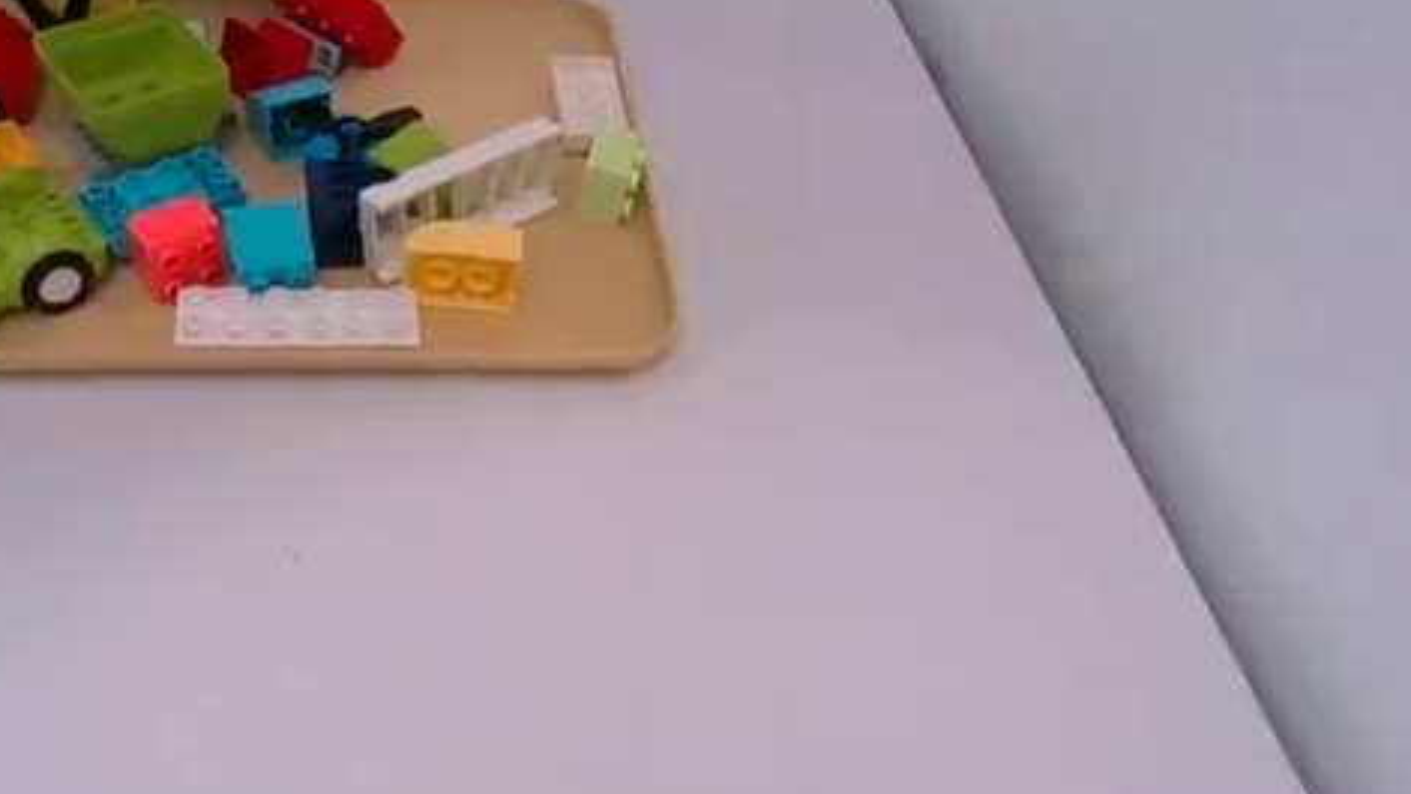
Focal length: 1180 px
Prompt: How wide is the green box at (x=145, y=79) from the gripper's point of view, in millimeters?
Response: About 66 mm.

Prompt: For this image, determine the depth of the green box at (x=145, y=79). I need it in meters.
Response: About 0.524 m.

